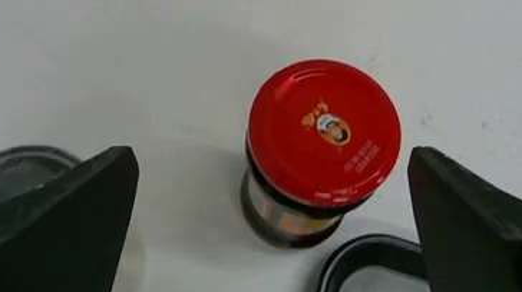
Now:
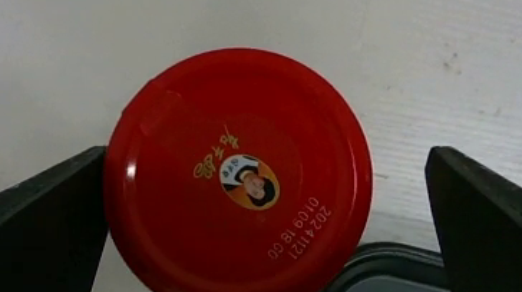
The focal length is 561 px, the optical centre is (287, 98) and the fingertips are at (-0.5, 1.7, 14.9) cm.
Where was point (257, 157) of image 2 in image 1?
[339, 116]
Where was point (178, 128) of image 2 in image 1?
[289, 96]
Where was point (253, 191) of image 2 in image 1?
[335, 134]
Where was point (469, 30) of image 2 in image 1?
[439, 101]
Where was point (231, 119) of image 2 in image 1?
[325, 95]
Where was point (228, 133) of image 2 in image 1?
[322, 102]
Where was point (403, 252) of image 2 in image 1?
[392, 241]
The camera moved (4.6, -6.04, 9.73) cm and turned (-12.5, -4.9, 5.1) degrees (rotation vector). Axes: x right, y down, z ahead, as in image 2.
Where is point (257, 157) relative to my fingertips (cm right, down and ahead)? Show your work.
Same point in image 1: (339, 116)
Lens distortion: small
Without the rotation = (339, 116) rotated by (12.5, 4.9, -5.1) degrees = (385, -15)
Parallax in y = -15 - 157 = -172 px
Pixels from centre = -15 - 98 = -113 px
Depth = (focal length × move down - pixels from centre × move ahead) / parallax = (561 × (-6.04) - (-113) × 9.73) / (-172) = (-3388.44 - (-1099.49)) / (-172) = -2288.95 / (-172) = 13.3 cm
Right of the camera = (x - centre x) × depth / focal length = (257 - 287) × 13.3 / 561 = -0.7 cm
Down from the camera = (y - centre y) × depth / focal length = (157 - 98) × 13.3 / 561 = 1.4 cm
From the fingertips = (right, down, depth) - fingertips = (-0.7, 1.4, 13.3) - (-0.5, 1.7, 14.9) = (-0.2, -0.3, -1.6) cm
Between the fingers? maybe
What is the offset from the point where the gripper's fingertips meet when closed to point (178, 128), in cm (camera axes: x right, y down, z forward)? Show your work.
Same point in image 1: (289, 96)
Lens distortion: small
Without the rotation = (289, 96) rotated by (12.5, 4.9, -5.1) degrees = (332, -31)
Parallax in y = -31 - 128 = -159 px
Pixels from centre = -31 - 98 = -129 px
Depth = (focal length × move down - pixels from centre × move ahead) / parallax = (561 × (-6.04) - (-129) × 9.73) / (-159) = (-3388.44 - (-1255.17)) / (-159) = -2133.27 / (-159) = 13.4 cm
Right of the camera = (x - centre x) × depth / focal length = (178 - 287) × 13.4 / 561 = -2.6 cm
Down from the camera = (y - centre y) × depth / focal length = (128 - 98) × 13.4 / 561 = 0.7 cm
From the fingertips = (right, down, depth) - fingertips = (-2.6, 0.7, 13.4) - (-0.5, 1.7, 14.9) = (-2.1, -1.0, -1.5) cm
Between the fingers? no
